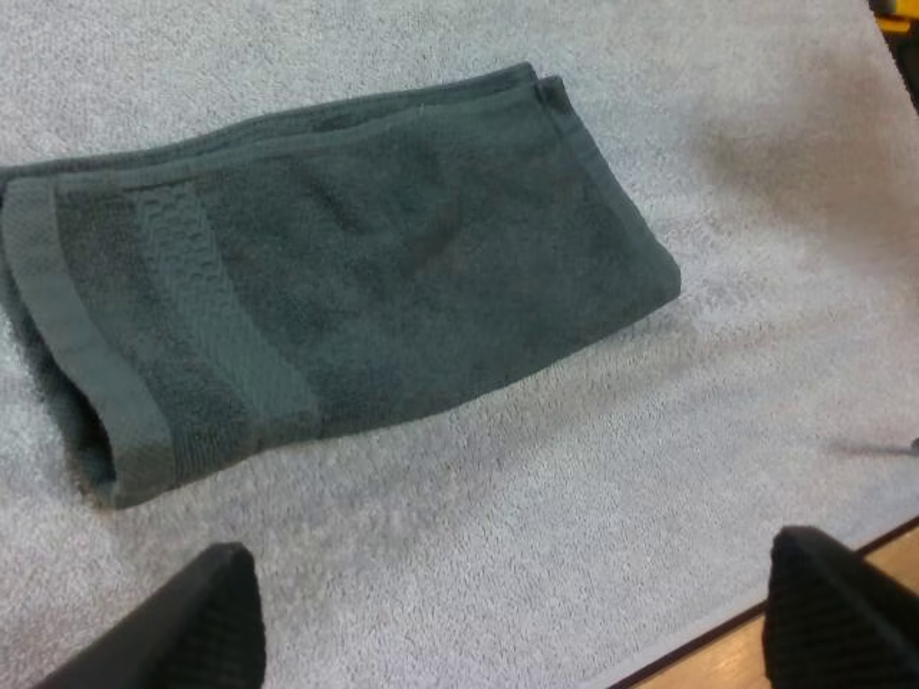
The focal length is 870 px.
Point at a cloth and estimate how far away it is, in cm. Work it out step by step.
Position in the image: (336, 269)
Edges: (292, 111), (387, 423)
Size in pixels = √((387 - 292)² + (423 - 111)²) = 326 px
Physical size ≈ 14.7 cm
Distance from the camera = focal length · physical size / size in pixels = 870 · 14.7 / 326 = 39.2 cm
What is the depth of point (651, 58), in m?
0.527
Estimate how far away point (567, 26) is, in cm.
49.8
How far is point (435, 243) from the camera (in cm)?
40.9
